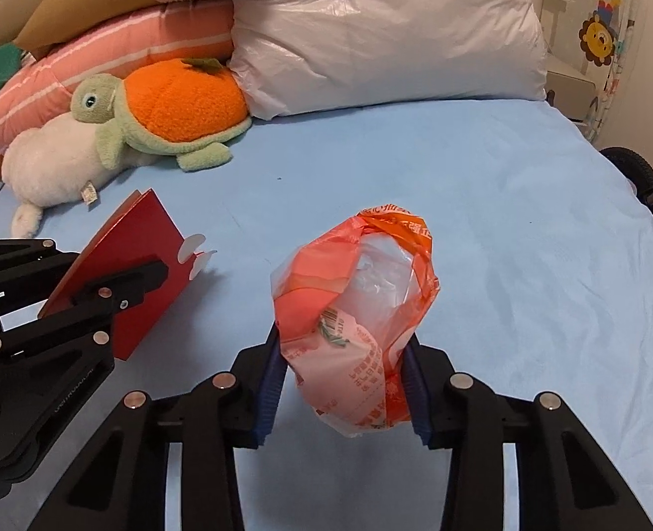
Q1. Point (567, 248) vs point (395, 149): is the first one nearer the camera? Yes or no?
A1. yes

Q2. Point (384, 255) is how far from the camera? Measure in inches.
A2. about 4.0 inches

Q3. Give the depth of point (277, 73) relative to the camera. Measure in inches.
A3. about 11.5 inches

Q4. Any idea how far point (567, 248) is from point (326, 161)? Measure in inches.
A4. about 9.7 inches

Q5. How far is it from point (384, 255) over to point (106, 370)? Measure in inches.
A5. about 4.5 inches

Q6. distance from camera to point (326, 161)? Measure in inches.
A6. about 11.5 inches

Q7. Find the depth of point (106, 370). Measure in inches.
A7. about 3.6 inches

